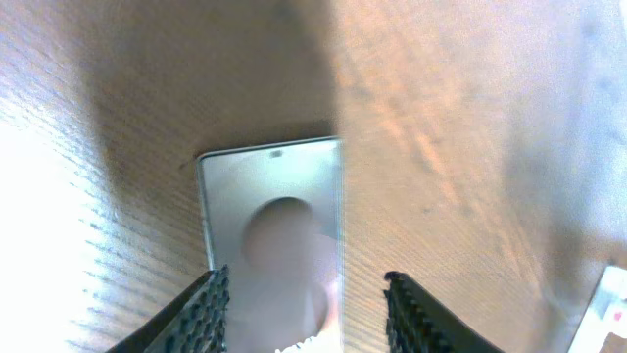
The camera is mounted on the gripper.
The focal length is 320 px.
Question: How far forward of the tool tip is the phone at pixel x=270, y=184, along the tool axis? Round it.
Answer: Around 7 cm.

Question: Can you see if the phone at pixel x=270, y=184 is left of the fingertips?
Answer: Yes.

